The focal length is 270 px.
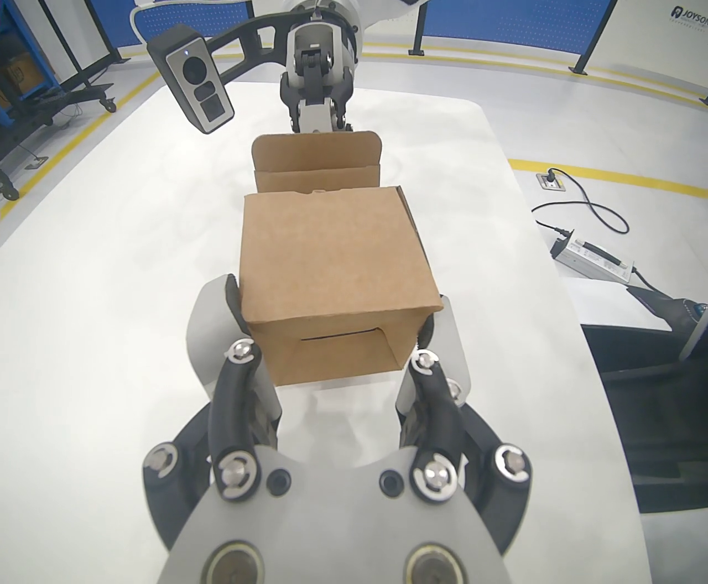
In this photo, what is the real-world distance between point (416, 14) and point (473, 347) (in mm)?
3102

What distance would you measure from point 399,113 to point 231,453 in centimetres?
51.6

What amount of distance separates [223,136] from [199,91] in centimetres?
20.7

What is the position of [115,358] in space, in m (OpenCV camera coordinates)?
(-0.175, 0.048, 0.200)

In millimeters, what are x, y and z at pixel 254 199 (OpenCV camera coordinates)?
(-41, -48, 130)

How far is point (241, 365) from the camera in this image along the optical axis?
79 millimetres

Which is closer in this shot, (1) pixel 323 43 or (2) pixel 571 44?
(1) pixel 323 43

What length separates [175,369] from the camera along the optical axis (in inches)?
7.77

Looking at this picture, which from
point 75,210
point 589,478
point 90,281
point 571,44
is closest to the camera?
point 589,478

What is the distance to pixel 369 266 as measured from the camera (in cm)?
10.9

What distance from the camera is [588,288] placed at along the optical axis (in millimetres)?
548

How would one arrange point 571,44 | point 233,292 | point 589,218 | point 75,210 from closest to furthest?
point 233,292 < point 75,210 < point 589,218 < point 571,44

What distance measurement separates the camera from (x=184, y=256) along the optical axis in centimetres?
25.6

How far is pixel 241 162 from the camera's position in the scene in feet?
1.117

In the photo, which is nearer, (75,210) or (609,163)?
(75,210)

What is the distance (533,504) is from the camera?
0.509 feet

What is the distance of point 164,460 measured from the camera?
70 mm

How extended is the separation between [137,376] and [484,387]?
0.858 feet

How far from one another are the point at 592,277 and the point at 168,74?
4.407ft

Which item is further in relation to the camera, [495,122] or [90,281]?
[495,122]

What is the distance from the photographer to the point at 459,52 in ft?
7.530

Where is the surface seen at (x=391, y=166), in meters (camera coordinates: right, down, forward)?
(0.070, -0.171, 0.345)

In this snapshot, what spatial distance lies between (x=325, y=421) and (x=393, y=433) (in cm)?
4.7
